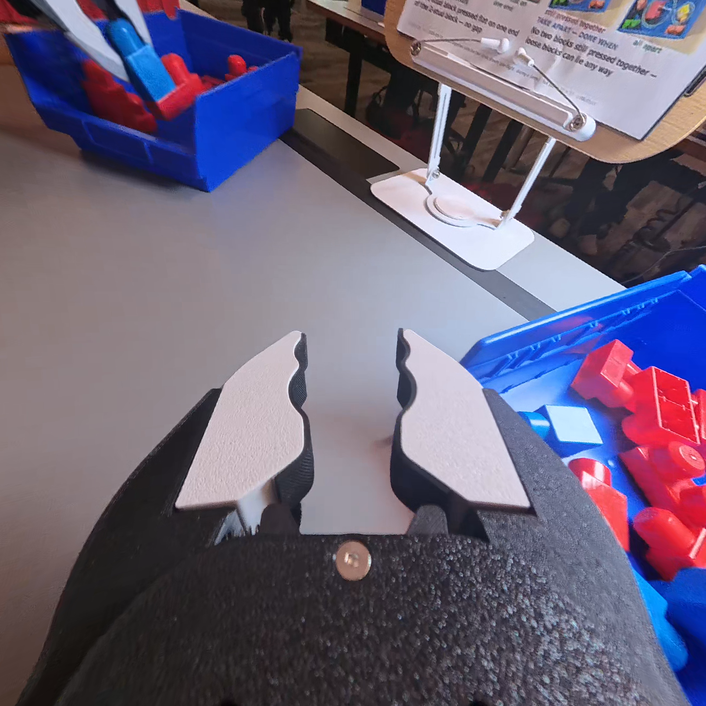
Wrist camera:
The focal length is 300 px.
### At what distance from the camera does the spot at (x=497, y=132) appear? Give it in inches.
110.3 inches

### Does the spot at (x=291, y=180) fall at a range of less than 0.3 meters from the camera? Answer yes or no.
no

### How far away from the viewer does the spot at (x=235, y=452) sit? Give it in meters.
0.072 meters

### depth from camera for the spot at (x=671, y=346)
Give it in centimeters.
30.1 centimeters

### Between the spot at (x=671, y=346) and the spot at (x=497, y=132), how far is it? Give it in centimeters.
341.7 centimeters

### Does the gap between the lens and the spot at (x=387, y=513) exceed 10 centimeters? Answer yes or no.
yes

